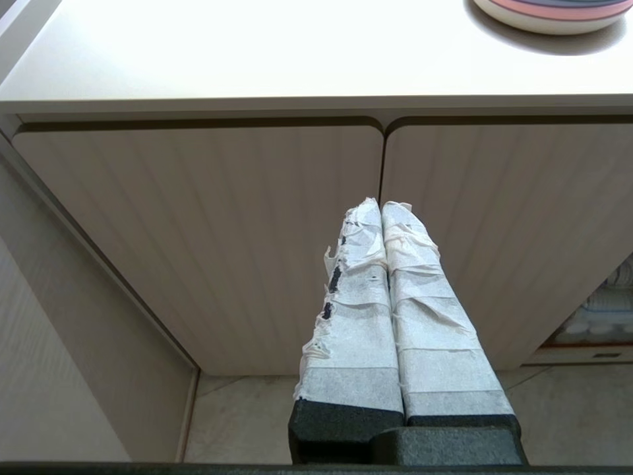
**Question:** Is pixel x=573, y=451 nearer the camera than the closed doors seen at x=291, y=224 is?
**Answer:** No

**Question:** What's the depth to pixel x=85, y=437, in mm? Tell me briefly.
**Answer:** Seen from the camera, pixel x=85, y=437 lies at a depth of 702 millimetres.

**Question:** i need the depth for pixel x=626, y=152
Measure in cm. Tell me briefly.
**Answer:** The estimated depth of pixel x=626, y=152 from the camera is 47 centimetres.

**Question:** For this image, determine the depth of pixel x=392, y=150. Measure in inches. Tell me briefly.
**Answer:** Measured from the camera, pixel x=392, y=150 is 19 inches away.

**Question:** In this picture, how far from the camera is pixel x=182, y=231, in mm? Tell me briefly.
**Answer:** The z-distance from the camera to pixel x=182, y=231 is 615 millimetres.

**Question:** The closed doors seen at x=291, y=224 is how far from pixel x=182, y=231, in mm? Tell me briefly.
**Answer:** Pixel x=182, y=231 and the closed doors seen at x=291, y=224 sit about 154 millimetres from each other.

